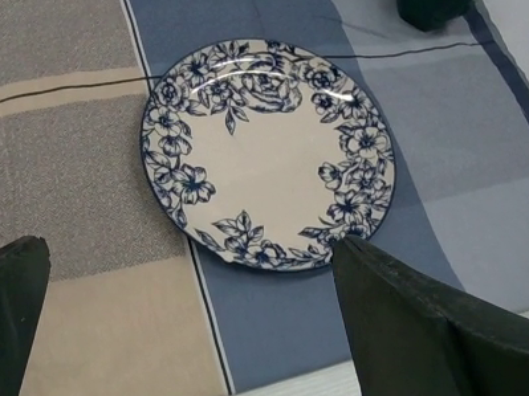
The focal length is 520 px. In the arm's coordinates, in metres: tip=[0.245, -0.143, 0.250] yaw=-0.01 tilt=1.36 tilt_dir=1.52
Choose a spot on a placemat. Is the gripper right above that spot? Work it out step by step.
Placemat: pixel (155, 329)
Going straight down, the gripper lands at: (144, 361)
Error right in the image ≈ 0.007 m
Error up in the image ≈ 0.022 m
Image right, in the arm's axes = (cos(yaw), sin(yaw)) = (cos(-0.01), sin(-0.01)) = (1.000, -0.010)
Image up, in the arm's axes = (-sin(yaw), cos(yaw)) = (0.010, 1.000)
Move = error right × image right + error up × image up = 0.007 × (1.000, -0.010) + 0.022 × (0.010, 1.000) = (0.007, 0.022) m
New position = tip + move = (0.245, -0.143) + (0.007, 0.022) = (0.252, -0.121) m
Distance to move = √(0.007² + 0.022²) = 0.023 m
Lined up (within 0.02 m)? 0.023 ≥ 0.02, so no
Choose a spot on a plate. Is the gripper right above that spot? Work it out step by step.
Plate: pixel (269, 160)
Going straight down, the gripper lands at: (144, 361)
Error right in the image ≈ 0.096 m
Error up in the image ≈ 0.163 m
Image right, in the arm's axes = (cos(yaw), sin(yaw)) = (cos(-0.01), sin(-0.01)) = (1.000, -0.010)
Image up, in the arm's axes = (-sin(yaw), cos(yaw)) = (0.010, 1.000)
Move = error right × image right + error up × image up = 0.096 × (1.000, -0.010) + 0.163 × (0.010, 1.000) = (0.098, 0.162) m
New position = tip + move = (0.245, -0.143) + (0.098, 0.162) = (0.343, 0.019) m
Distance to move = √(0.098² + 0.162²) = 0.189 m
Lined up (within 0.02 m)? 0.189 ≥ 0.02, so no
